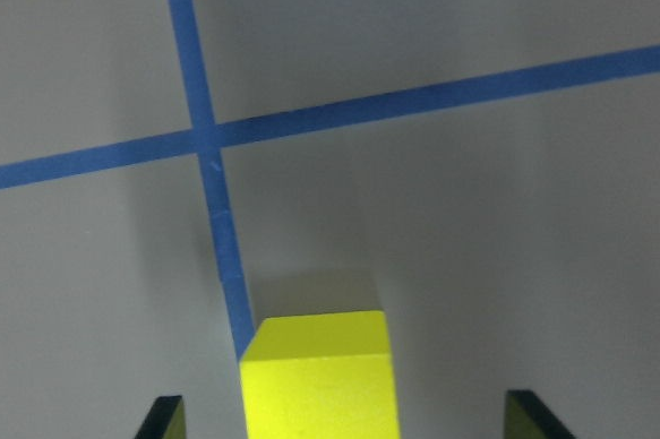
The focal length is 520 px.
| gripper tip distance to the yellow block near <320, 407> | 8 mm |
